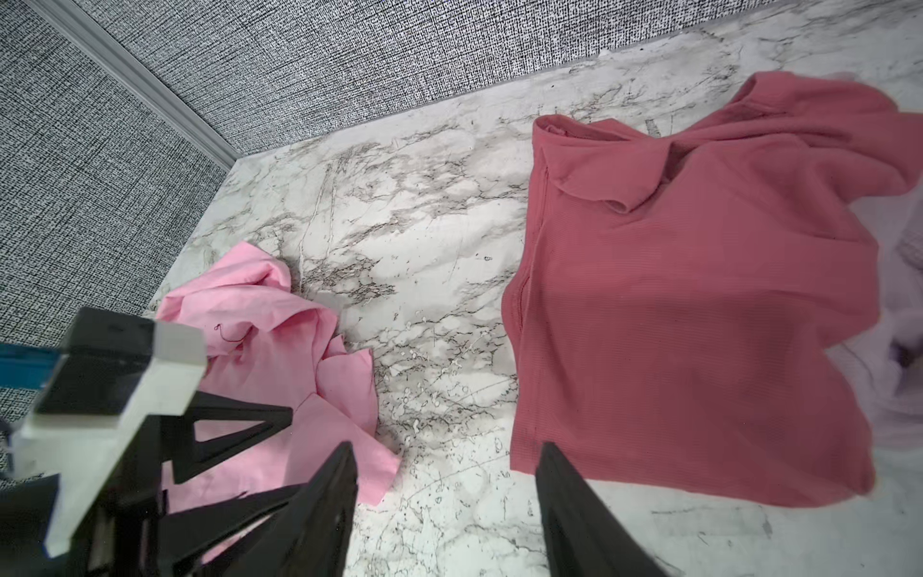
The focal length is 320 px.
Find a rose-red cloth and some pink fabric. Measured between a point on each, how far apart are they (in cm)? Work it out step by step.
Rose-red cloth: pixel (690, 283), depth ~ 18.8 cm
Pink fabric: pixel (280, 359), depth ~ 34.8 cm
Offset in the image plane ~ 33.2 cm
Depth offset = 34.8 - 18.8 = 16.0 cm
Total distance = sqrt(offset in the image plane**2 + depth offset**2) = sqrt(33.2**2 + 16.0**2) = 36.9 cm
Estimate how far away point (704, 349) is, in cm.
18.4
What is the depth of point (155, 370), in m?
0.136
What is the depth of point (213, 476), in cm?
34.9
